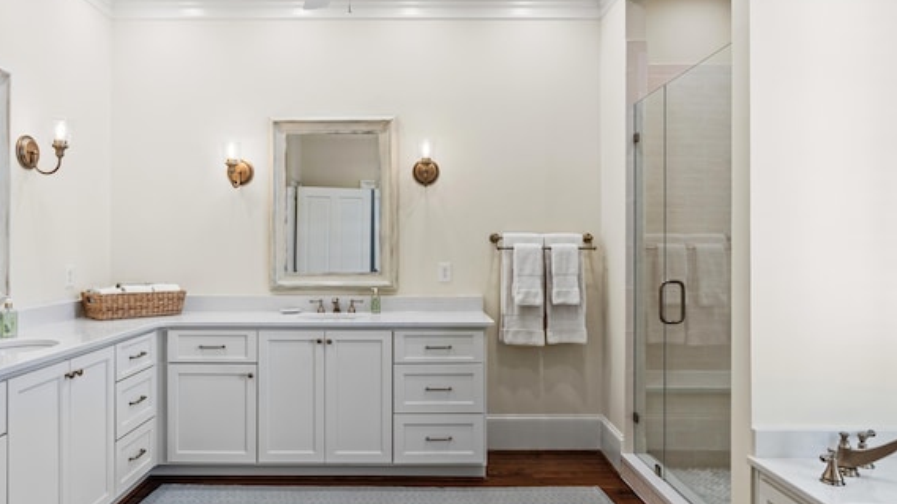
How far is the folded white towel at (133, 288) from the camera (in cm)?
341.6
